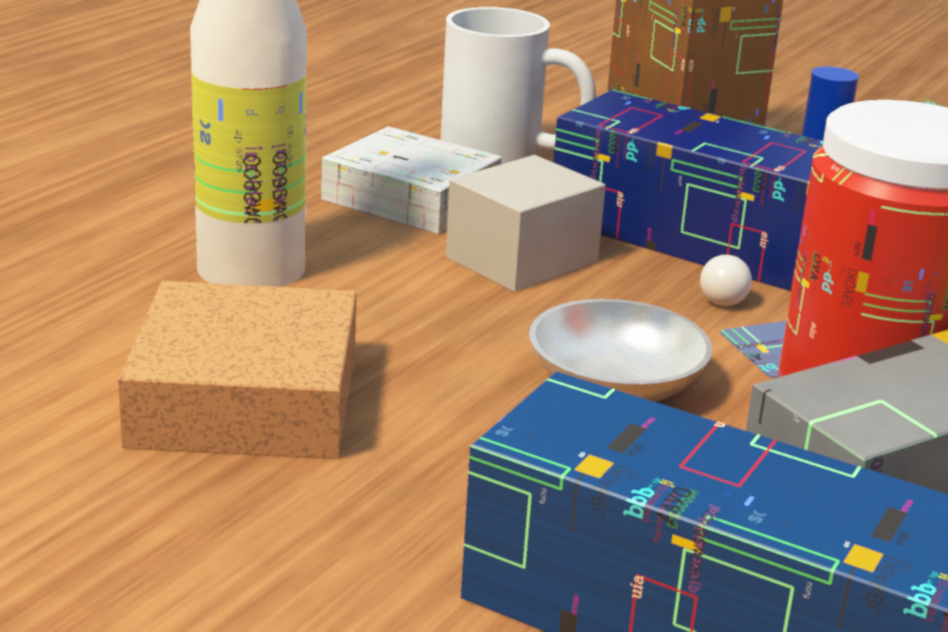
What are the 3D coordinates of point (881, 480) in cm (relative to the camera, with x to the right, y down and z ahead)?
(15.0, 6.0, 56.7)

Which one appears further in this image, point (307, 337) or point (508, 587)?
point (307, 337)

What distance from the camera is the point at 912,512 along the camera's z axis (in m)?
0.549

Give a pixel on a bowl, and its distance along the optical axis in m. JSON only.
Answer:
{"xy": [621, 346], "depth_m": 0.792}

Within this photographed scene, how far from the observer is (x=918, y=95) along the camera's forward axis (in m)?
1.219

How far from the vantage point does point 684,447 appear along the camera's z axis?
58.0cm

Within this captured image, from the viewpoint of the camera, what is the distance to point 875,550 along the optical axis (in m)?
0.526

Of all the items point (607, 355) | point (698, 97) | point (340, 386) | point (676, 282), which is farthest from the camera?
point (698, 97)

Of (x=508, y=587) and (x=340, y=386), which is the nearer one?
(x=508, y=587)

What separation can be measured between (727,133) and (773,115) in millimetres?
261

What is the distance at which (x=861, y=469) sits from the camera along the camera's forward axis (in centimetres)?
57.3

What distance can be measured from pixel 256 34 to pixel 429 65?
1.472 feet

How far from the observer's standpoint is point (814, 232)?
27.39 inches

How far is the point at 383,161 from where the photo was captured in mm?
946

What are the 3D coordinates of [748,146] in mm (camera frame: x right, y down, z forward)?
(158, -98, 892)

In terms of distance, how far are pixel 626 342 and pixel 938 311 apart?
0.170 m

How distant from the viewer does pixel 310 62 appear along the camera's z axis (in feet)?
3.963

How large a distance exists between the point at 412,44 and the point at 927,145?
0.666 metres
